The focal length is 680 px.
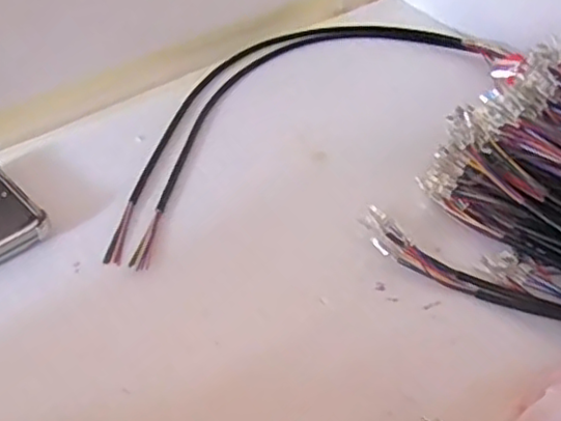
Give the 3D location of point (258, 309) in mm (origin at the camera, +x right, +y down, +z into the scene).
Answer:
(-13, 58, 397)

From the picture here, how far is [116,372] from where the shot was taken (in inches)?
14.18

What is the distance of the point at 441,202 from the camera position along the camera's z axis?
452 mm

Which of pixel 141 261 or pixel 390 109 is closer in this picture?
pixel 141 261

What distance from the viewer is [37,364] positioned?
359 millimetres

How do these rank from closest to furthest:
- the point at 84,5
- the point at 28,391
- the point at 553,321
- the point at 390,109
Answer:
the point at 28,391 < the point at 553,321 < the point at 84,5 < the point at 390,109

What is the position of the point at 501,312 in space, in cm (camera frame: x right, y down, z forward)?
(13.2, 6.1, 40.7)

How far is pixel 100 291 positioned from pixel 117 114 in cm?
15.9

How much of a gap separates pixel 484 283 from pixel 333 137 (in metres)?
0.16

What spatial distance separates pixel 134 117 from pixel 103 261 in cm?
13.3

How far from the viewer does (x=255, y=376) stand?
1.206ft

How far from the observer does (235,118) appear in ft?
1.67

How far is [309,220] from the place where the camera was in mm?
445

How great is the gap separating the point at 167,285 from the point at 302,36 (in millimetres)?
279

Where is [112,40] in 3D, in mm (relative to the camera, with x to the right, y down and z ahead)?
(-117, -117, 482)

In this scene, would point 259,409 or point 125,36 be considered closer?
point 259,409

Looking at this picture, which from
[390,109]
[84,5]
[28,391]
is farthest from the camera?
[390,109]

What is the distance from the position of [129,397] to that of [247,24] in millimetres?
324

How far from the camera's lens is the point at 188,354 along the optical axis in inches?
14.67

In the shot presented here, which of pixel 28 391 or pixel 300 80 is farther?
pixel 300 80

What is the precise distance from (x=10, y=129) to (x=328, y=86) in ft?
0.78

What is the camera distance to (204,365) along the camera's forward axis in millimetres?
369

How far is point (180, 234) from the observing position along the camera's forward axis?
42.8 cm
